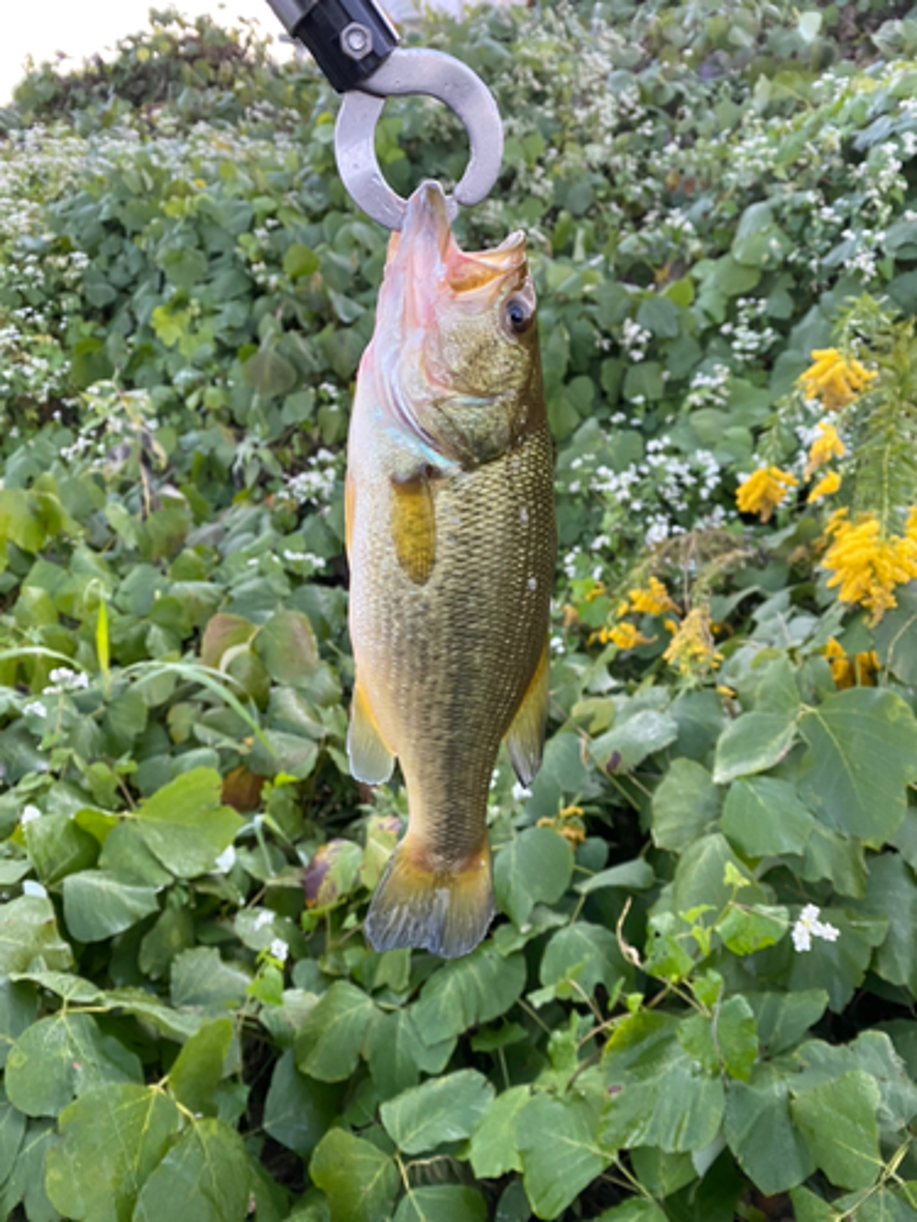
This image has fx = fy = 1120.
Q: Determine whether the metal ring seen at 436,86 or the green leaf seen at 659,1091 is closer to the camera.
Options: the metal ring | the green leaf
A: the metal ring
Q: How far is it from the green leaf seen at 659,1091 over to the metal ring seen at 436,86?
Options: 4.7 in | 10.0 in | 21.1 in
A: 21.1 in
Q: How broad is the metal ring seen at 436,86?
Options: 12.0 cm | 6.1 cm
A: 6.1 cm
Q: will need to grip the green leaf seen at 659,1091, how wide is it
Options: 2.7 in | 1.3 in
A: 2.7 in
